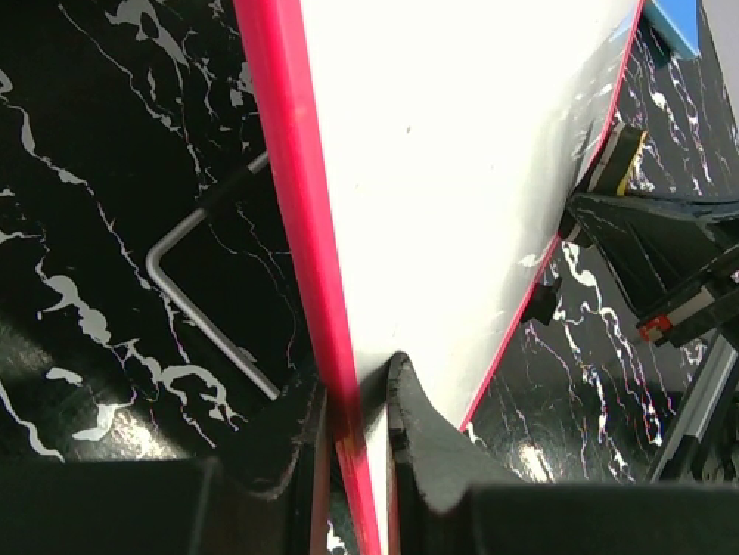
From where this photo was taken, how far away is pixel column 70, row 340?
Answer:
approximately 19.4 centimeters
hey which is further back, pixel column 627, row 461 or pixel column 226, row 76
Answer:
pixel column 627, row 461
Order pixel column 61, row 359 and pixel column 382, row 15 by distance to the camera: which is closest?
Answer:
pixel column 382, row 15
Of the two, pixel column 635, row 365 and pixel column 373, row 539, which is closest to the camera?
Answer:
pixel column 373, row 539
